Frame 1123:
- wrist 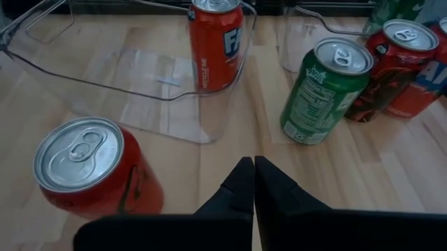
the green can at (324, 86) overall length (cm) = 12.9
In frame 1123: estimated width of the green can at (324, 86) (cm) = 6.4
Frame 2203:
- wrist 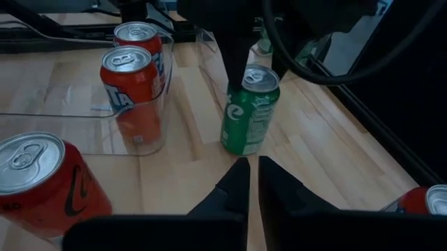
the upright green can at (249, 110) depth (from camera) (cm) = 26.9
